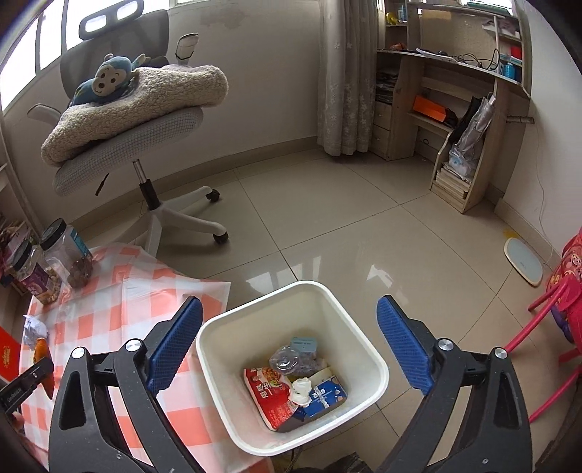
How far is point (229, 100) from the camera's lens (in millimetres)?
1025

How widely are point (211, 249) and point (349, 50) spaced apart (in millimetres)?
1144

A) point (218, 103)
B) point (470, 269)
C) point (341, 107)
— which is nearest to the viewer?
point (218, 103)

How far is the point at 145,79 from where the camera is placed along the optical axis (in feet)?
1.169

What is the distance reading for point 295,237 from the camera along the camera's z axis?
0.817 m

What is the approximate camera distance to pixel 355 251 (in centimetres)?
74.8

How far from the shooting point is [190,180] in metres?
1.208

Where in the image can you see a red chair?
(556, 309)

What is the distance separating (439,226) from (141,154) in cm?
107.5

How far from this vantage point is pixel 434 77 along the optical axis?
2.894ft

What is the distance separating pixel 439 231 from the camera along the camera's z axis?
2.586ft

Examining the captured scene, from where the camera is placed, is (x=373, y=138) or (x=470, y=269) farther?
(x=373, y=138)

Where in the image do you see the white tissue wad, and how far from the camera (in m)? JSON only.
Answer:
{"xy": [301, 390], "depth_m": 0.357}

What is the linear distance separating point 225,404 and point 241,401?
108mm

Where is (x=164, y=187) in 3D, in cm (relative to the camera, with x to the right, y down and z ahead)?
(-74.7, -29.6, 115.8)

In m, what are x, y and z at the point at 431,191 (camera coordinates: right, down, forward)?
(0.749, -0.248, 1.008)

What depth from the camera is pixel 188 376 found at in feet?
0.813

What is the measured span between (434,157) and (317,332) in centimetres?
146.1

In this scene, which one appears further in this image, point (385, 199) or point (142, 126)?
point (385, 199)

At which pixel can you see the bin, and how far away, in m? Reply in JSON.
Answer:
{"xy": [358, 336], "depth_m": 0.282}
